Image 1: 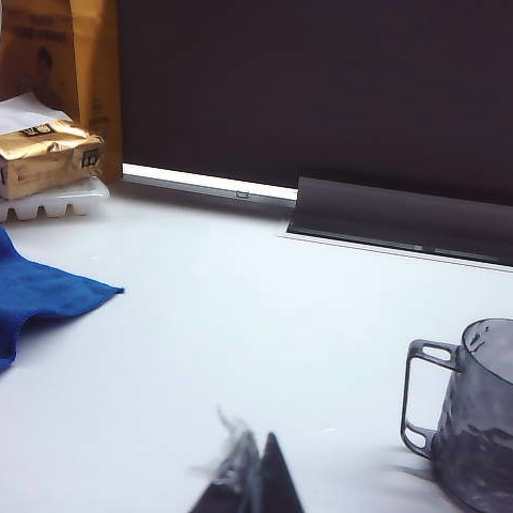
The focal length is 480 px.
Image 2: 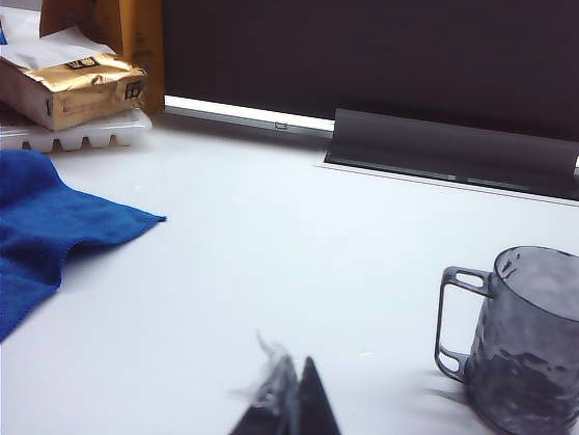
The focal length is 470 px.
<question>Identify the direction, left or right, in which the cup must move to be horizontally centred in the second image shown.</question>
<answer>left</answer>
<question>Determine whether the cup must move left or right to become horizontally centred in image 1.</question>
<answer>left</answer>
